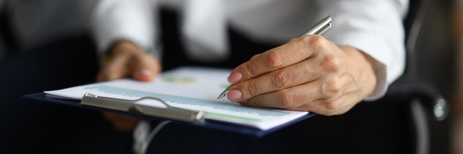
Q: Estimate, in the real 3D scene, the distance from the silver pen seen at [309, 31] to the document with chart seen at [185, 97].
A: 13.7cm
Q: Can you tell me which is farther away, the document with chart seen at [185, 97] or the metal clip on clipboard seen at [143, 108]?
A: the document with chart
Q: Sanity check: how long is the silver pen seen at [309, 31] really?
A: 13.3cm
Q: Please determine how far apart the blue clipboard seen at [205, 125] and the metal clip on clipboard seen at [143, 108] are.
A: 6.3cm
Q: Determine the length of the metal clip on clipboard seen at [143, 108].
A: 10.5cm
